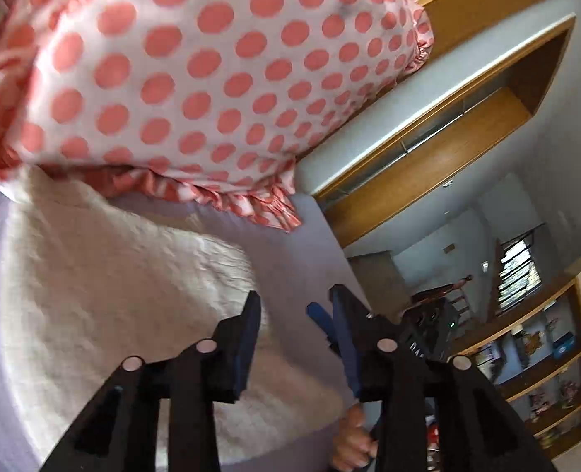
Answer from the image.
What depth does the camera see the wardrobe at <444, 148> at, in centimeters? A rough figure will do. Approx. 136 cm
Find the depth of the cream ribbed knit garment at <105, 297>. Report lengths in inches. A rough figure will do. Approx. 6 in
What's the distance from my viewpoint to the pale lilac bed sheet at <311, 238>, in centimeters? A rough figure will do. Approx. 50 cm
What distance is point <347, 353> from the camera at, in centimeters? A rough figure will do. Approx. 9 cm
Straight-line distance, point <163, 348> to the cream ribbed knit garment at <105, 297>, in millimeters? Approx. 65 mm
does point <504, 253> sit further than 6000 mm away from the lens Nope
